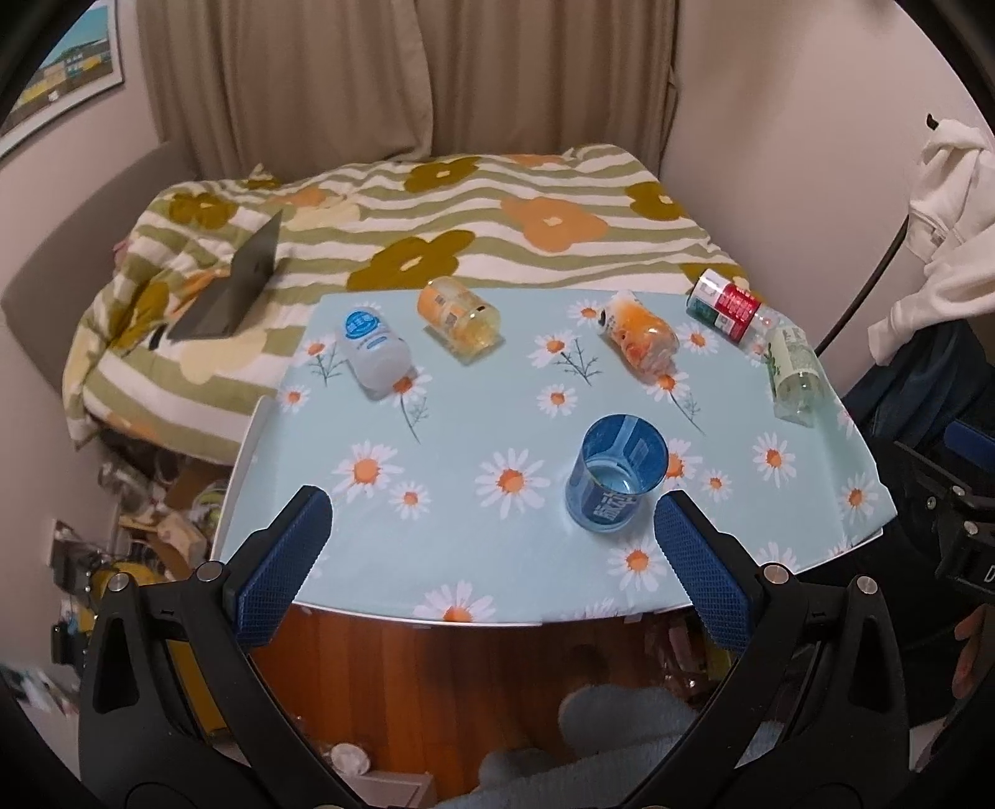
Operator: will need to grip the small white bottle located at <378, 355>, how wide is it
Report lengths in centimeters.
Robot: 5.5 centimeters
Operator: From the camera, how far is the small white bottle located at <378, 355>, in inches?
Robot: 14.1 inches
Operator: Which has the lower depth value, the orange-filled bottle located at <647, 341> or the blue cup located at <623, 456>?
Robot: the blue cup
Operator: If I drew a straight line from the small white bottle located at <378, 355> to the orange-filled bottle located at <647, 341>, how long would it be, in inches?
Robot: 10.6 inches
